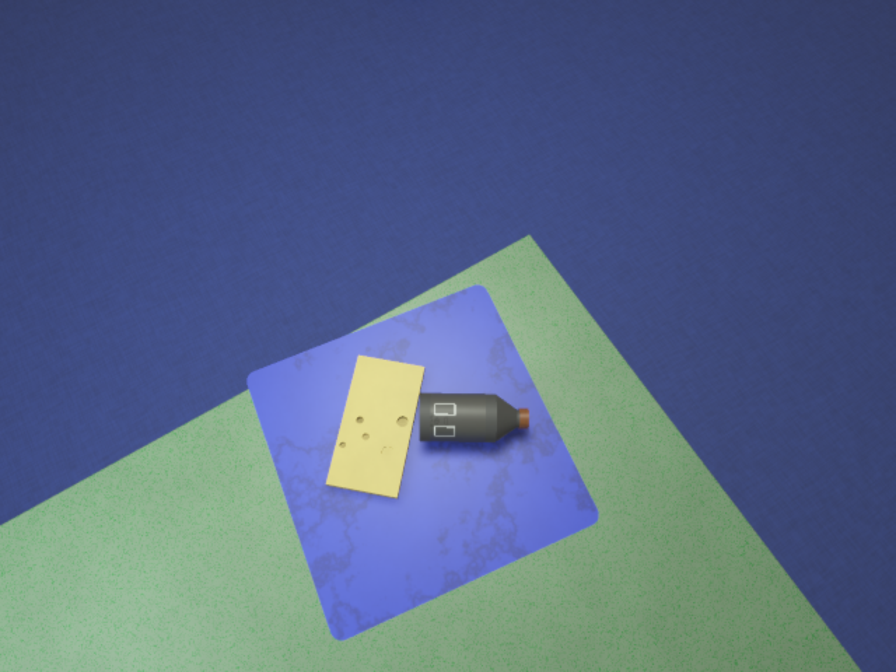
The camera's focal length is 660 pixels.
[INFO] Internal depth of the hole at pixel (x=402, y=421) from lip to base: 1.1 cm
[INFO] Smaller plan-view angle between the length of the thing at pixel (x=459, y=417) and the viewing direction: 90 degrees
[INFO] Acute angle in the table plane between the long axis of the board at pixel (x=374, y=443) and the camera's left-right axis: 79 degrees
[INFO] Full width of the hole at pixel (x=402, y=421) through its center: 1.6 cm
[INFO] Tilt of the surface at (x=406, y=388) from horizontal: 0 degrees
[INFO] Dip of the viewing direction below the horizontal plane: 68 degrees
